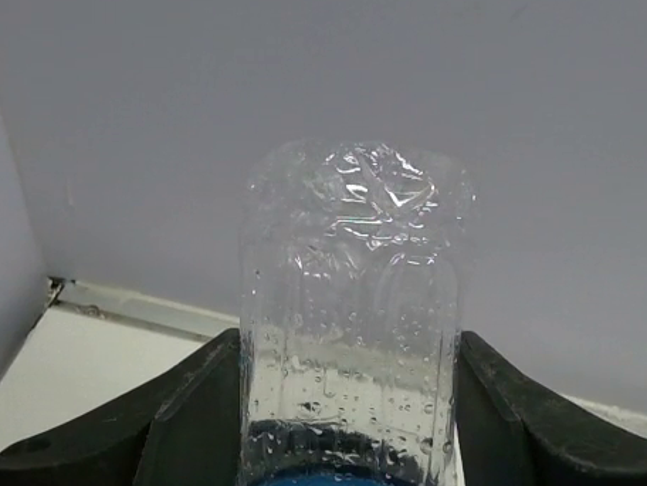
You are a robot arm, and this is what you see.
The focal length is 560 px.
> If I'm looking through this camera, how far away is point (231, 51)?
The depth is 15.1 inches.
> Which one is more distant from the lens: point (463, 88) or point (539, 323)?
Farther: point (539, 323)
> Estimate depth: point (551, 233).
I'd say 17.0 inches.
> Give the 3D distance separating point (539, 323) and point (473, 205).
Estimated: 6.3 inches.
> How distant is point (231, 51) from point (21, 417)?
I'd say 13.5 inches.
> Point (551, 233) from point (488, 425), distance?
Approximately 14.6 inches.
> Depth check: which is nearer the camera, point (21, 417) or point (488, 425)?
Looks like point (488, 425).
